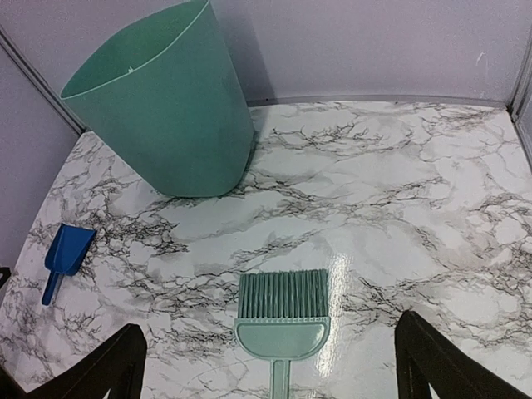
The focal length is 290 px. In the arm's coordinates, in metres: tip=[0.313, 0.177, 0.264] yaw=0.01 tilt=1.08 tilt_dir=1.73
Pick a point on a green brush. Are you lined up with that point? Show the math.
Green brush: at (283, 322)
Where the gripper would land if lowered straight down: (319, 358)
Error right in the image ≈ -0.041 m
Error up in the image ≈ 0.049 m
Image right, in the arm's axes = (cos(yaw), sin(yaw)) = (cos(0.01), sin(0.01)) = (1.000, 0.010)
Image up, in the arm's axes = (-sin(yaw), cos(yaw)) = (-0.010, 1.000)
Move = error right * image right + error up * image up = -0.041 * (1.000, 0.010) + 0.049 * (-0.010, 1.000) = (-0.041, 0.049) m
New position = tip + move = (0.313, 0.177) + (-0.041, 0.049) = (0.272, 0.226) m
Distance to move = sqrt((-0.041)^2 + 0.049^2) = 0.064 m
Lined up (within 0.02 m)? 0.064 >= 0.02, so no
